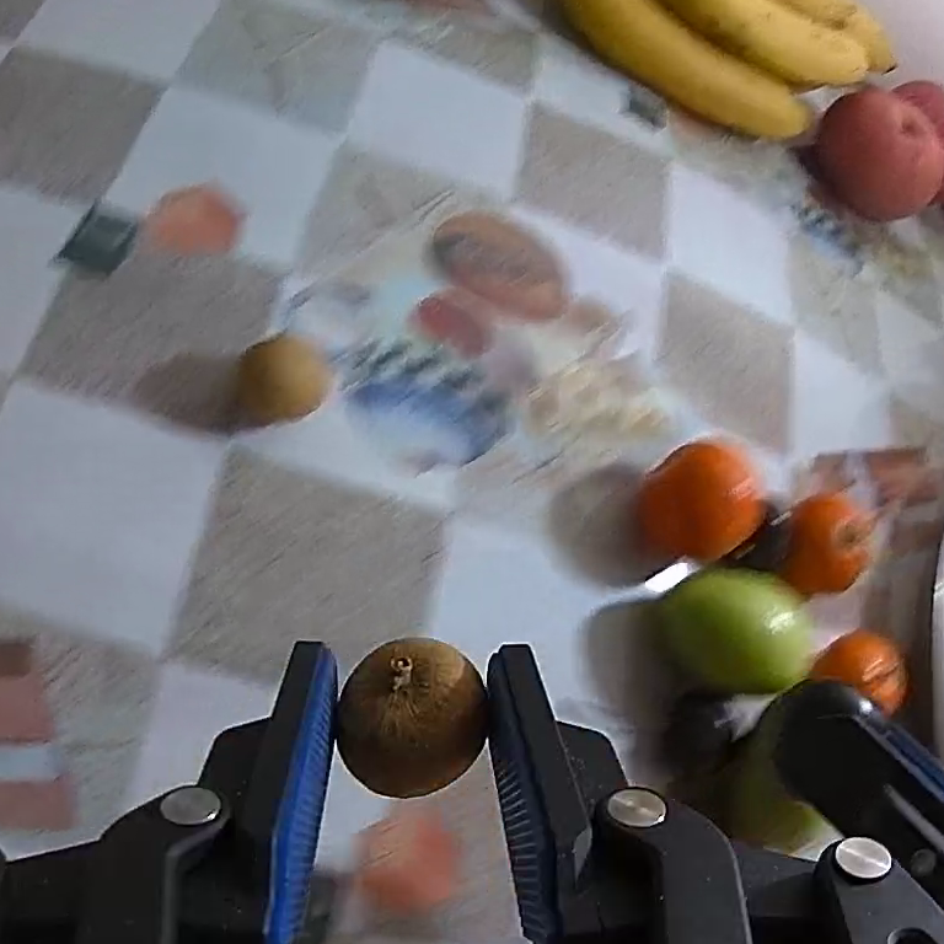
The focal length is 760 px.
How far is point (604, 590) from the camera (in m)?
0.232
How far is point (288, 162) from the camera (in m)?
0.249
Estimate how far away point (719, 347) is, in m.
0.279
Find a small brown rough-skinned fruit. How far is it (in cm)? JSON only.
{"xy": [413, 701], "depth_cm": 11.2}
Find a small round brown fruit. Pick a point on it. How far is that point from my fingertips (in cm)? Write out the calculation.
Where the fingertips would meet: pixel (401, 662), depth ≈ 13.1 cm
Small round brown fruit: pixel (283, 373), depth ≈ 19.9 cm
Forward = object depth - fingertip depth = 19.9 - 13.1 = 6.8 cm
Right of the fingertips ≈ -3.2 cm
Down from the fingertips ≈ -5.9 cm
Distance = sqrt(forward^2 + right^2 + down^2) = sqrt(6.8^2 + (-3.2)^2 + (-5.9)^2) = 9.6 cm
